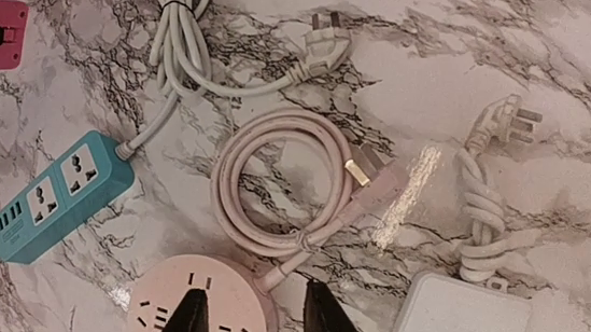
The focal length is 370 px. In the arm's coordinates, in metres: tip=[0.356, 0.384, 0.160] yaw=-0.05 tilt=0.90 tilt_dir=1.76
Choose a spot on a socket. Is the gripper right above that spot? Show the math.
Socket: pixel (242, 306)
Spot straight below the gripper: (316, 282)
Error right in the picture ≈ -0.042 m
Error up in the picture ≈ -0.013 m
Picture right, in the arm's axes = (cos(yaw), sin(yaw)) = (cos(-0.05), sin(-0.05)) = (0.999, -0.050)
Picture up, in the arm's axes = (-sin(yaw), cos(yaw)) = (0.050, 0.999)
Move = error right × picture right + error up × picture up = -0.042 × (0.999, -0.050) + (-0.013) × (0.050, 0.999) = (-0.043, -0.011) m
Target = tip + move = (0.356, 0.384) + (-0.043, -0.011) = (0.313, 0.373) m
Length of the move = √((-0.043)² + (-0.011)²) = 0.044 m
Lined up (within 0.02 m)? 0.044 ≥ 0.02, so no
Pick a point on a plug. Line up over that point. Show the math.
Plug: pixel (3, 33)
Spot straight below the gripper: (316, 282)
Error right in the picture ≈ -0.237 m
Error up in the picture ≈ 0.184 m
Picture right, in the arm's axes = (cos(yaw), sin(yaw)) = (cos(-0.05), sin(-0.05)) = (0.999, -0.050)
Picture up, in the arm's axes = (-sin(yaw), cos(yaw)) = (0.050, 0.999)
Move = error right × picture right + error up × picture up = -0.237 × (0.999, -0.050) + 0.184 × (0.050, 0.999) = (-0.228, 0.196) m
Target = tip + move = (0.356, 0.384) + (-0.228, 0.196) = (0.128, 0.580) m
Length of the move = √((-0.228)² + 0.196²) = 0.301 m
Lined up to begin with (within 0.02 m)? 0.301 ≥ 0.02, so no
